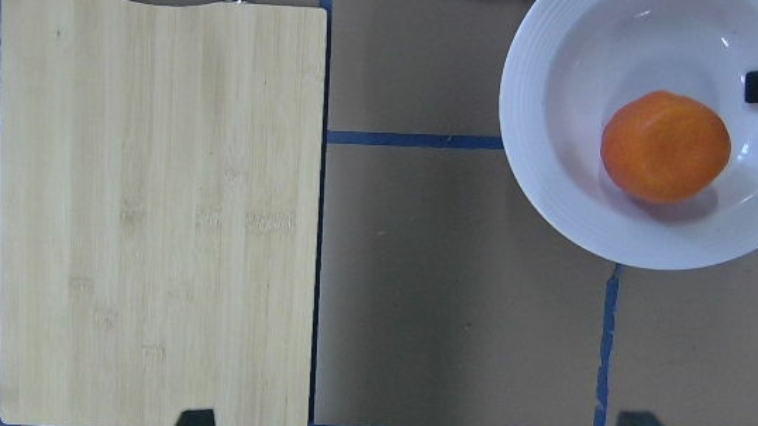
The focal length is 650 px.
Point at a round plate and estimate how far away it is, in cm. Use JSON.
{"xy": [679, 10], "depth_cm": 43.8}
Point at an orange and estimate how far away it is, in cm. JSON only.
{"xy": [667, 143], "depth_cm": 40.8}
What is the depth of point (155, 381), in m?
0.516
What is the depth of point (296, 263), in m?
0.509
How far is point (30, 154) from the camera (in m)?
0.498
